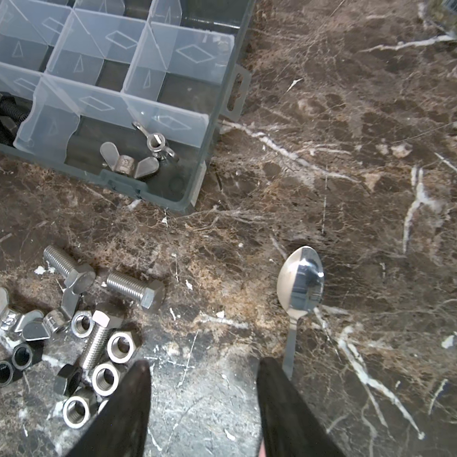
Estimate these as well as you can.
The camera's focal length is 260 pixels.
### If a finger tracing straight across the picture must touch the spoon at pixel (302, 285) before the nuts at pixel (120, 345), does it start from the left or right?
Right

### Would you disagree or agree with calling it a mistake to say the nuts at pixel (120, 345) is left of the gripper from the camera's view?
Disagree

